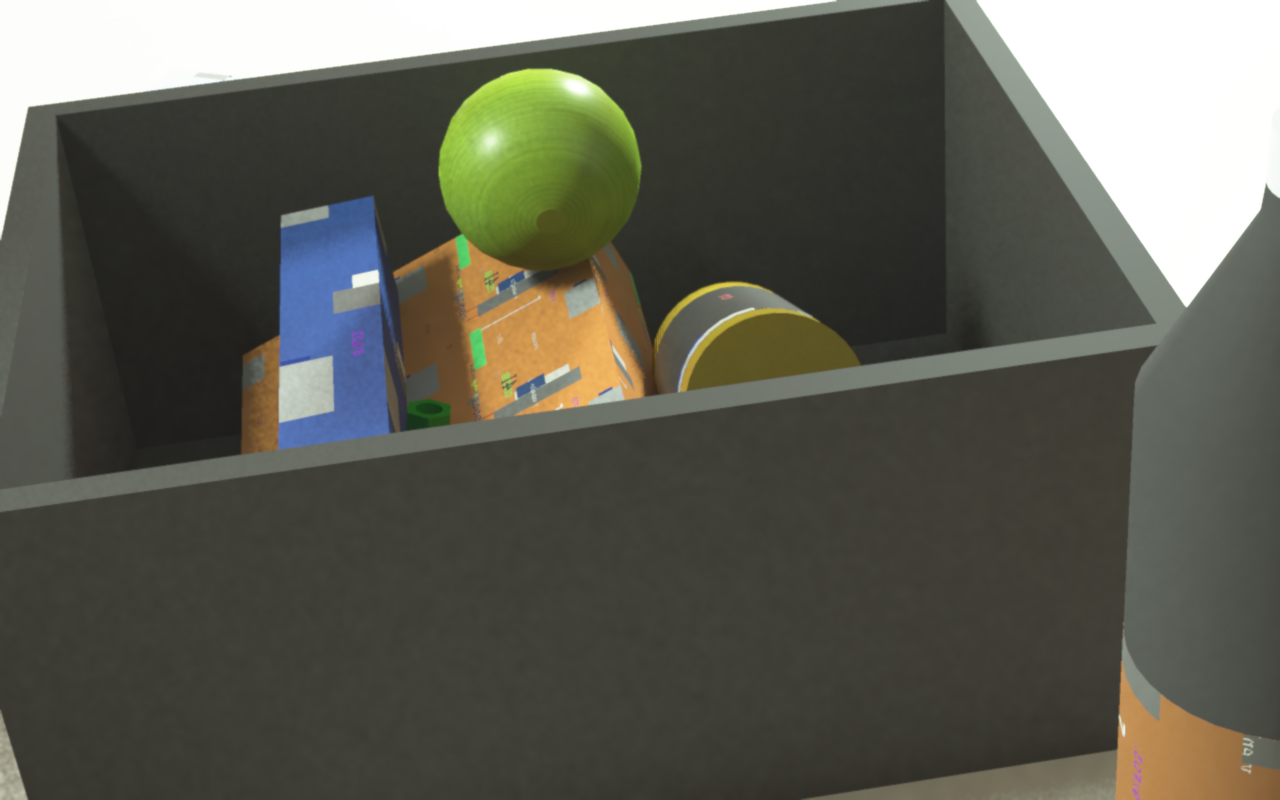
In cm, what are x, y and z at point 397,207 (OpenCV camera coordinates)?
(-10.5, -8.3, 98.2)

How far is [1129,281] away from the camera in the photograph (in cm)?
75.9

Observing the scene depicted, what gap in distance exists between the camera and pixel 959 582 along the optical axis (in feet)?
2.511

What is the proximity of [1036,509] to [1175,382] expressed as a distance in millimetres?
188

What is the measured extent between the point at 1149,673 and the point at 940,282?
0.449 m

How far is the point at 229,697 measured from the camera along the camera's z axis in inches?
29.47

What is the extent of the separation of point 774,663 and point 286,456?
18.3 centimetres

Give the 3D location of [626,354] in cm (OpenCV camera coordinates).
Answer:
(-0.5, -1.7, 87.0)

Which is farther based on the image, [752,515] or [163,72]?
[163,72]

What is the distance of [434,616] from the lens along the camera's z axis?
0.743 m

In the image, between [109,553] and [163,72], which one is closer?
[109,553]

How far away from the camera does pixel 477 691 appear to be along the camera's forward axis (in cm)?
76.2

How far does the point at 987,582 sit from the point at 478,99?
0.272m

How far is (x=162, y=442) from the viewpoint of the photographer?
1.029 metres

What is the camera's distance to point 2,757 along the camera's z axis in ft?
2.829

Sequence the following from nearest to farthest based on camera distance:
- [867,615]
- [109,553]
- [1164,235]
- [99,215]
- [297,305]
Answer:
1. [109,553]
2. [867,615]
3. [297,305]
4. [99,215]
5. [1164,235]

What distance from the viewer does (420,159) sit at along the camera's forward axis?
38.26 inches

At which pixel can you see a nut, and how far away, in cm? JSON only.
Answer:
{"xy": [427, 414], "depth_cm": 84.4}
